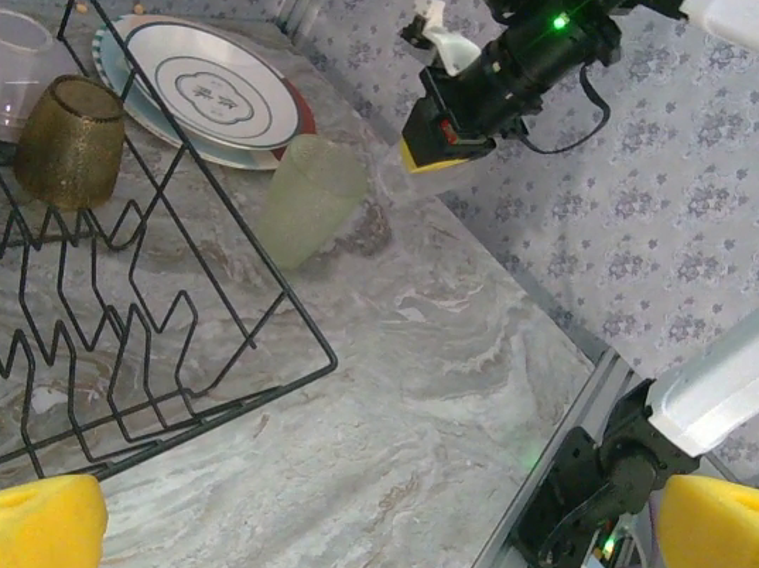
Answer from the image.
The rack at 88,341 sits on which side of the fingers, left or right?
Left.

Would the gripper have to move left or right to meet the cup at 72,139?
Left.

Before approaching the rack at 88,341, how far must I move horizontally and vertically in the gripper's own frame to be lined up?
21.1 centimeters left / 12.8 centimeters down.

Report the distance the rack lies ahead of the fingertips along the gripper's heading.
27.6 centimeters.

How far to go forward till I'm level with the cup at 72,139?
32.8 centimeters.

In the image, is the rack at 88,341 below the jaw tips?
No.

